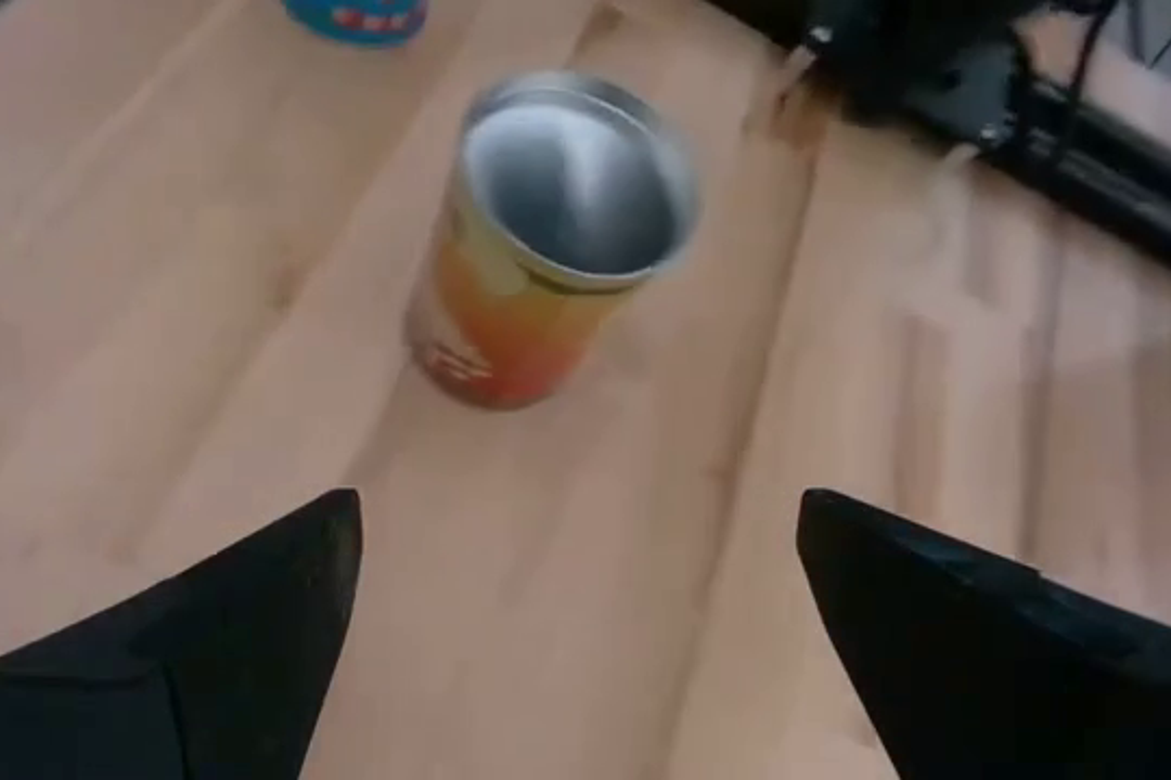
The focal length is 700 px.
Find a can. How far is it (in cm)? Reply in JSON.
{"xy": [569, 204], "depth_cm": 18.6}
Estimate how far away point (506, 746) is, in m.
0.226
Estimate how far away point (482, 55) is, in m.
0.329
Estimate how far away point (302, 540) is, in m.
0.084
